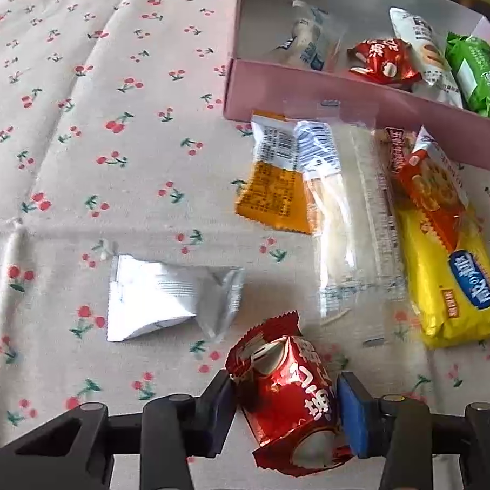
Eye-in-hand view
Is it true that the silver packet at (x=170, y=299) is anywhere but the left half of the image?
no

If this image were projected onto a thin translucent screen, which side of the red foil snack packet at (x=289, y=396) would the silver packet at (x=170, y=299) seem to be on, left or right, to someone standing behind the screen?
right

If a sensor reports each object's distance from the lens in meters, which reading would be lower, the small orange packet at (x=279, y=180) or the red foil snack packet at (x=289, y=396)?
the red foil snack packet

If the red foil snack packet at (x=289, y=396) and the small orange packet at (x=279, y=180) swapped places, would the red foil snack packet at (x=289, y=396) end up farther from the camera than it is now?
yes

